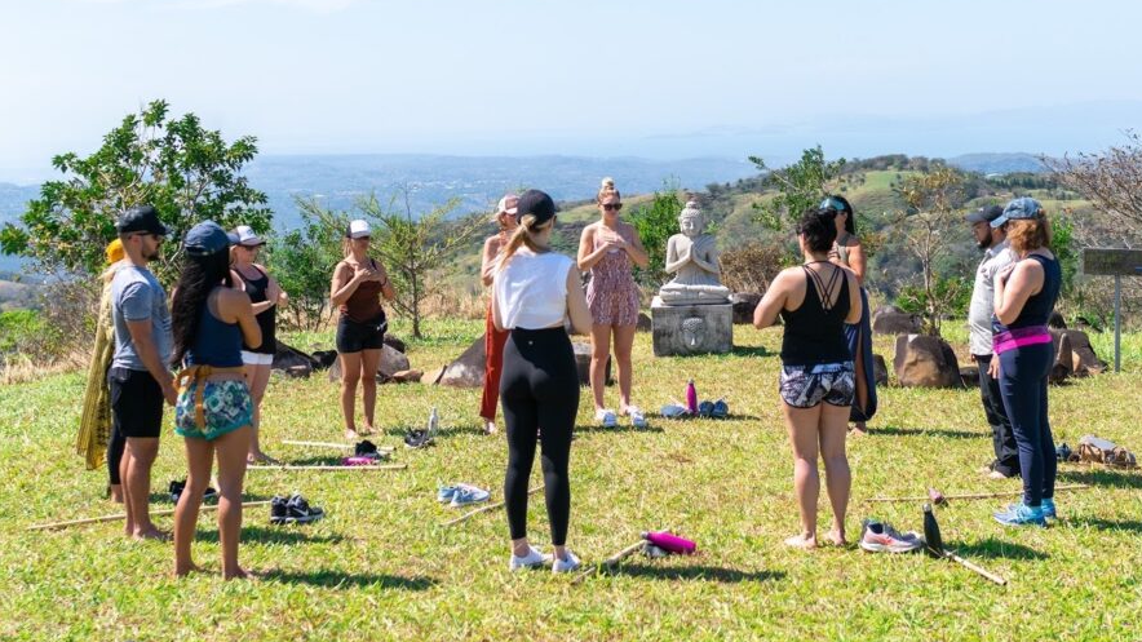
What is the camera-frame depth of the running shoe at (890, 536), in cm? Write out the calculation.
Edge pixels: (861, 532), (923, 548)
True span across the line of sight ≈ 37.3 cm
Span in pixels = √((923 - 861)² + (548 - 532)²) = 64 px
Focal length ≈ 1130 px
Distance = focal length · true span / span in pixels = 1130 · 37.3 / 64 = 658.6 cm
